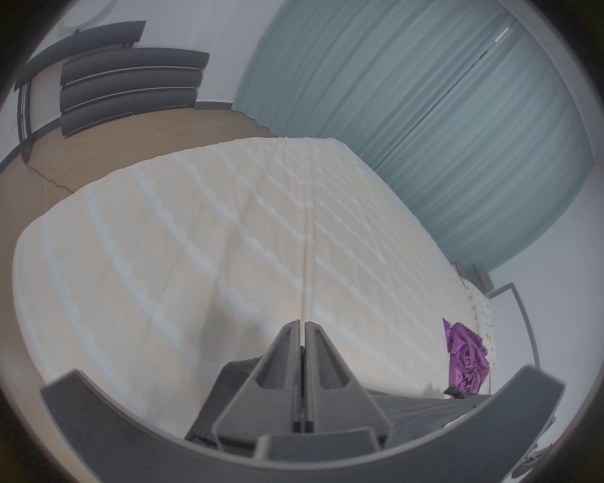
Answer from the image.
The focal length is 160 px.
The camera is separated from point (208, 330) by 140 millimetres.
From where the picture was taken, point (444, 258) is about 1007 millimetres away.
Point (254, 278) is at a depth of 200 millimetres.
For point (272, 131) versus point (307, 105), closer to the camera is point (307, 105).
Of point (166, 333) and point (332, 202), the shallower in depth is point (166, 333).
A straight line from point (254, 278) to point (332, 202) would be 299 millimetres long.
